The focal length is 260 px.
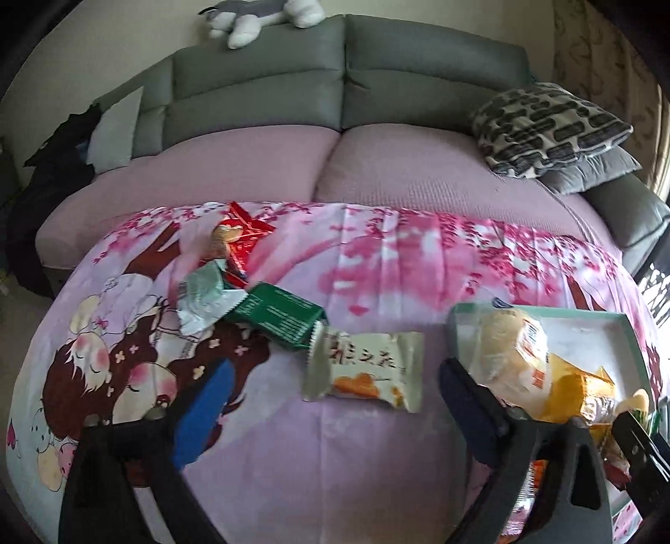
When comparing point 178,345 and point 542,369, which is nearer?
point 542,369

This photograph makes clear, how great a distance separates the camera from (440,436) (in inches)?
6.02

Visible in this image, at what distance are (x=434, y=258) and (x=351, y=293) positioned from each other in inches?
4.10

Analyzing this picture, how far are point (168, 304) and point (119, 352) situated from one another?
0.081 metres

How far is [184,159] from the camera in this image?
0.577 m

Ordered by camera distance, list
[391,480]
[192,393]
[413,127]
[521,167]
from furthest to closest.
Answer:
[413,127], [521,167], [391,480], [192,393]

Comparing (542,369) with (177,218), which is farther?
(177,218)

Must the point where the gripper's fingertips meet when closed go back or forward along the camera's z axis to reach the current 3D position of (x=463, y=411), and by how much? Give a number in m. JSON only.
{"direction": "back", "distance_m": 0.049}

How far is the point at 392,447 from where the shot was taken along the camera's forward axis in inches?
5.96

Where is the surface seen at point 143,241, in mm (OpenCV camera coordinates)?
(-291, -71, 309)

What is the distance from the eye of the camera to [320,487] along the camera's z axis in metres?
0.135

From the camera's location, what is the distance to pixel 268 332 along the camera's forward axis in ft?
0.645

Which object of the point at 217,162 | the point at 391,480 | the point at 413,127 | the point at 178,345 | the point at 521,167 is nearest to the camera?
the point at 391,480

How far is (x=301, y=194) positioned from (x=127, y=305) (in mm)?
337

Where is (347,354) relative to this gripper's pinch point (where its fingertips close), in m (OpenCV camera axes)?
(0.010, 0.013, 0.052)

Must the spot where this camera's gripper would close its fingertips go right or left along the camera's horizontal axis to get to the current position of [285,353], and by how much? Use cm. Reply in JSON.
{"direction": "left", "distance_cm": 4.0}

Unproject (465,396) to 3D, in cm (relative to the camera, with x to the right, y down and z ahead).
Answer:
(5.0, 4.1, 8.2)

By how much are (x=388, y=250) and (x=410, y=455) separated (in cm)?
20.7

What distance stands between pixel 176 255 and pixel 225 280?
0.125m

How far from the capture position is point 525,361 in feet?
0.447

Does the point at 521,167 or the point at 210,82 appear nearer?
the point at 521,167

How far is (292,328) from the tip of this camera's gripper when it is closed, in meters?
0.070

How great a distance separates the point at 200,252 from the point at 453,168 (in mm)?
463

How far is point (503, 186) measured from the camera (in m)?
0.388

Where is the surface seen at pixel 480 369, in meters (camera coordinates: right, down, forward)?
(0.102, 0.056, 0.152)

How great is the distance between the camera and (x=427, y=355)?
19.8 cm

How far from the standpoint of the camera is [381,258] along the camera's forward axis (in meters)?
0.272
